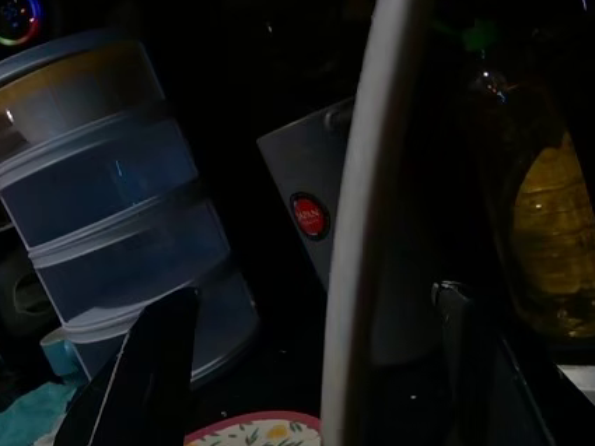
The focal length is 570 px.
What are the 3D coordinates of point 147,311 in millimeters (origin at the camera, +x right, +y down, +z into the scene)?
(-25, 15, 93)

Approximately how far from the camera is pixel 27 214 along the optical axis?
0.626 m

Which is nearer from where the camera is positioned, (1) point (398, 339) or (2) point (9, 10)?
(1) point (398, 339)

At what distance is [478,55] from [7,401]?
740 mm

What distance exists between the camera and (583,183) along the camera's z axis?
43.5 cm

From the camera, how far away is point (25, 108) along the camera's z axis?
0.598 m

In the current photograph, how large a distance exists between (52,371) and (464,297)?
86.2 centimetres

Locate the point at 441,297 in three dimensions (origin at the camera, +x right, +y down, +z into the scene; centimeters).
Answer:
(2.6, 1.3, 10.3)

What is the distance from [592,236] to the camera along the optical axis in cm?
44.5

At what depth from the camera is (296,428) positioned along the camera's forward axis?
45.6cm

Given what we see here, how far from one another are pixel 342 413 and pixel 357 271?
22 millimetres

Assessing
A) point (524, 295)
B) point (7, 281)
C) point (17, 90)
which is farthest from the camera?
point (7, 281)

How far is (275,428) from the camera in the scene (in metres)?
0.471

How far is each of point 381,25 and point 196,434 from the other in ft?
1.625

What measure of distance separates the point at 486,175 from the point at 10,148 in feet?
1.624

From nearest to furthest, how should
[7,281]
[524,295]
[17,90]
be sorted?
[524,295] → [17,90] → [7,281]

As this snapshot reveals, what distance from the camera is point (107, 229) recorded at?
614 millimetres

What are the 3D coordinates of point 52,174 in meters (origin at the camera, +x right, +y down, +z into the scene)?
(-0.271, -0.054, 0.612)

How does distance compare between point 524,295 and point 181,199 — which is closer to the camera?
point 524,295

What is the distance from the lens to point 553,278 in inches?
18.73

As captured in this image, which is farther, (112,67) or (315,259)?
(112,67)

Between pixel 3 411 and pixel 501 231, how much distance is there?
65.7 cm

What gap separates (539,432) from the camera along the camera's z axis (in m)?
0.069
